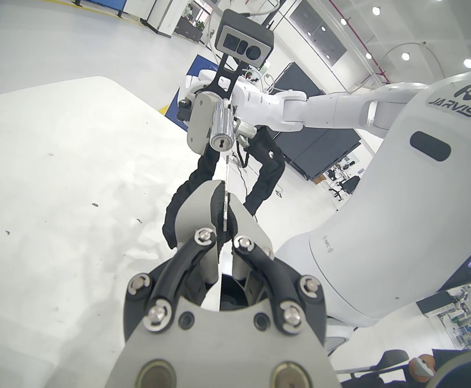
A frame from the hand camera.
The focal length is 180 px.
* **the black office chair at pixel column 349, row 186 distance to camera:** 4993 millimetres
